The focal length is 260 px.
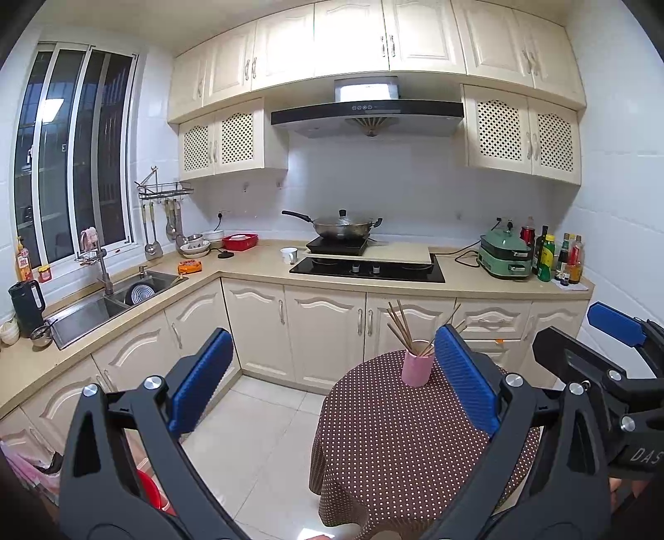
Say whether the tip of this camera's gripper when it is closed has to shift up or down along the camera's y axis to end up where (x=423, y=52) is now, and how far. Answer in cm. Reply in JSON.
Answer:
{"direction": "up", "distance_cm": 96.8}

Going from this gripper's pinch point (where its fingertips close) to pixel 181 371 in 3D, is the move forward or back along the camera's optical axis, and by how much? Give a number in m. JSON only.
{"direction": "back", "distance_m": 0.051}

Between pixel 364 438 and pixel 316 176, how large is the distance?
57.67 inches

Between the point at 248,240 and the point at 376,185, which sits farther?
the point at 248,240

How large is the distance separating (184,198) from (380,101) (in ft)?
4.844

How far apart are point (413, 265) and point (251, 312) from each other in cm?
87.9

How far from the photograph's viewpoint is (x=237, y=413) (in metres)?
1.187

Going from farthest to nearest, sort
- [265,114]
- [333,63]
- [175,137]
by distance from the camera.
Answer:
[175,137] → [265,114] → [333,63]

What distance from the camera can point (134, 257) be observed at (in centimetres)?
123.5

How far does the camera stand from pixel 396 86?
0.978m

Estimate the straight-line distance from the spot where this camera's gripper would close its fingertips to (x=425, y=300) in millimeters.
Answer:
994

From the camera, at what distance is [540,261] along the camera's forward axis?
3.303 ft

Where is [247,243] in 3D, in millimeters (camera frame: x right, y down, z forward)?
(-594, -94, 1695)

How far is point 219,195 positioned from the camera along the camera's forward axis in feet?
5.993

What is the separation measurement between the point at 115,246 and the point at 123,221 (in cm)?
17.1

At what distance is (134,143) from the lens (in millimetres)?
1113

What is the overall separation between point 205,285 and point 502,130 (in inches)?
66.53

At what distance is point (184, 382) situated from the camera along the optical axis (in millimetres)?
75

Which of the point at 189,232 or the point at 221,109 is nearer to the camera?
the point at 221,109

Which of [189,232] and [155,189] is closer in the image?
[155,189]

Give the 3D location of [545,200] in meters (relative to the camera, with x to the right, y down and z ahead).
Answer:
(1.338, -0.360, 1.182)

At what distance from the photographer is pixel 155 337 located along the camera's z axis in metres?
0.852

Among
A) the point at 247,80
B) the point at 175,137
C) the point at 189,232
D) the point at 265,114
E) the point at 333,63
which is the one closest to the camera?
the point at 333,63

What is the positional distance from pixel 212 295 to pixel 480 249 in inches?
58.35

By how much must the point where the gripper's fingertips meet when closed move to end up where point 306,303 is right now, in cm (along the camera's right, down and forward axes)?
(-12.7, 18.5, 106.7)

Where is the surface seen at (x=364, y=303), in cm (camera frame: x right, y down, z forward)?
(13.4, 20.3, 111.4)

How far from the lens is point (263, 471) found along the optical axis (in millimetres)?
845
